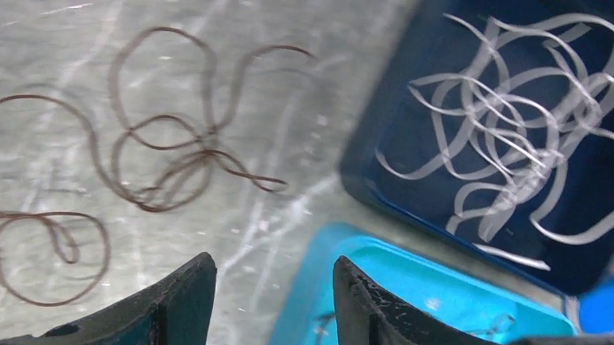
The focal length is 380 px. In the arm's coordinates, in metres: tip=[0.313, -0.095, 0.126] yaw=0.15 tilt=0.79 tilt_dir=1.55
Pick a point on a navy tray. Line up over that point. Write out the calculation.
Navy tray: at (589, 197)
Spot straight below the gripper: (251, 221)
Gap right in the image ~ 0.252 m
Gap up in the image ~ 0.019 m
Image right, in the arm's axes = (cos(yaw), sin(yaw)) = (cos(0.15), sin(0.15)) = (0.989, 0.149)
Image up, in the arm's axes = (-sin(yaw), cos(yaw)) = (-0.149, 0.989)
Move = gap right * image right + gap up * image up = 0.252 * (0.989, 0.149) + 0.019 * (-0.149, 0.989) = (0.246, 0.056) m
New position = tip + move = (0.313, -0.095) + (0.246, 0.056) = (0.559, -0.039) m
Length of the move = sqrt(0.246**2 + 0.056**2) = 0.252 m
Lined up before moving (within 0.02 m)? 0.252 >= 0.02, so no
